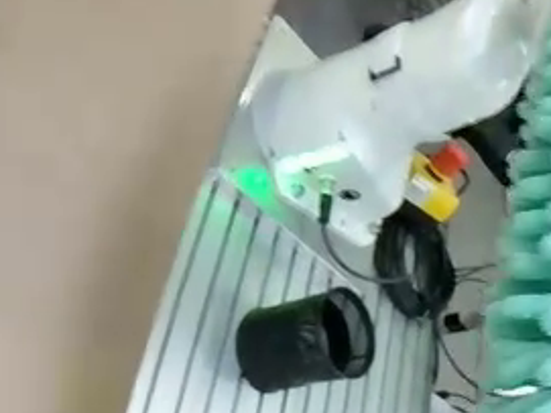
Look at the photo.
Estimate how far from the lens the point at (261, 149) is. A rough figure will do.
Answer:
~74 centimetres.
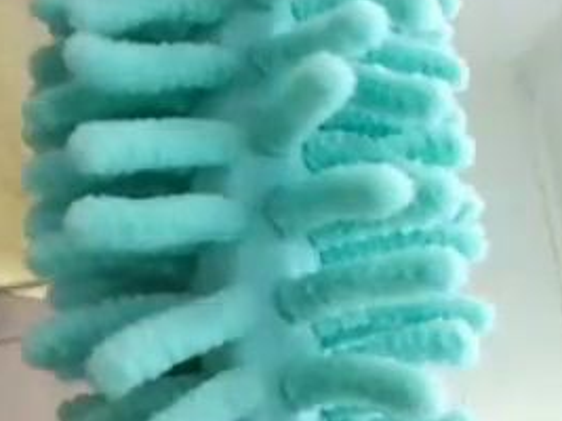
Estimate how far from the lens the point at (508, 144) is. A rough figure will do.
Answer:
~339 centimetres.
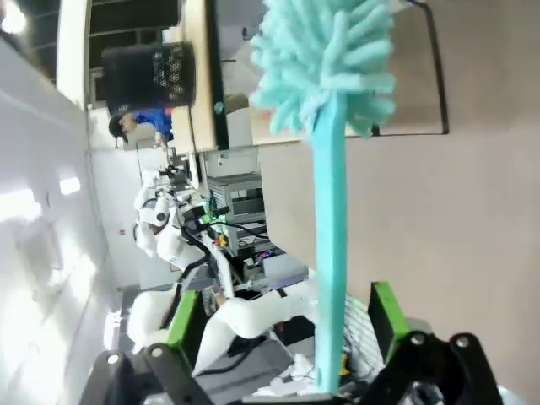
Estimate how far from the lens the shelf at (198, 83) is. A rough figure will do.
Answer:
~28 centimetres.
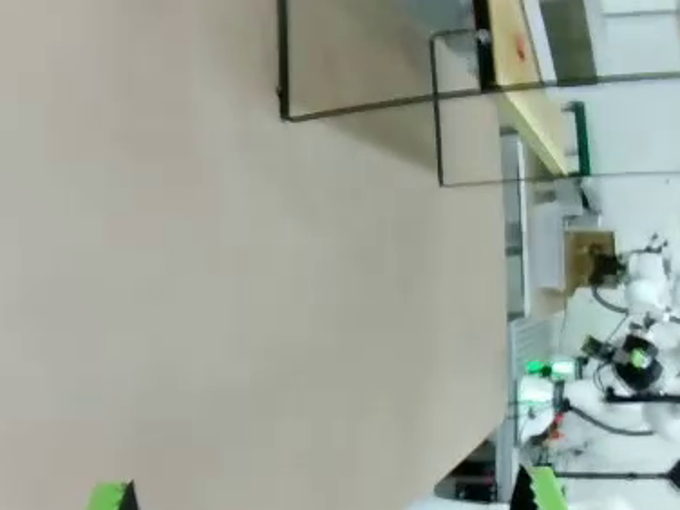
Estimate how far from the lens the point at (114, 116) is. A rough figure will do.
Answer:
~32 centimetres.
